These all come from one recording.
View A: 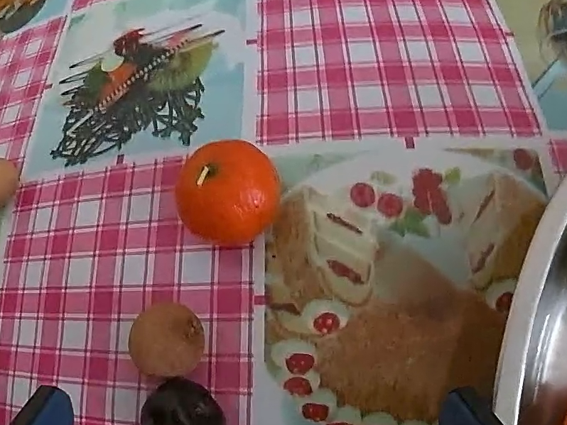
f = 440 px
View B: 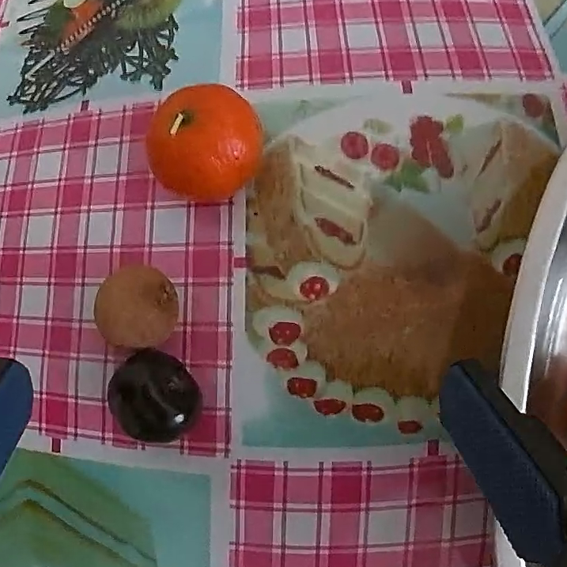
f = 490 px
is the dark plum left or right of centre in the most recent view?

left

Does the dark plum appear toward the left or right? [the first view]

left

